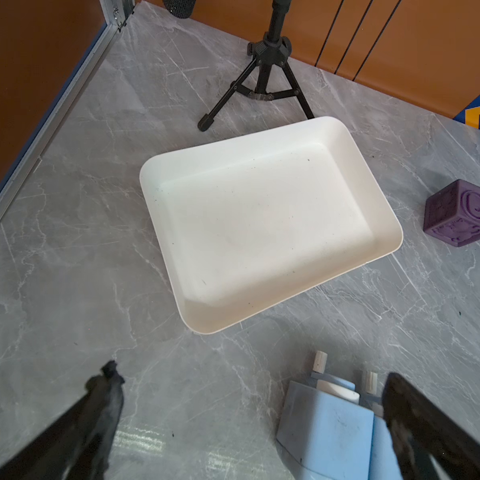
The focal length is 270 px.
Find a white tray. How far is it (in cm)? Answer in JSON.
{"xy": [270, 211], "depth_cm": 33.9}
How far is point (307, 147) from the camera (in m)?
0.381
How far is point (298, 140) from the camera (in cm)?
36.8
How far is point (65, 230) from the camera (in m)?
0.288
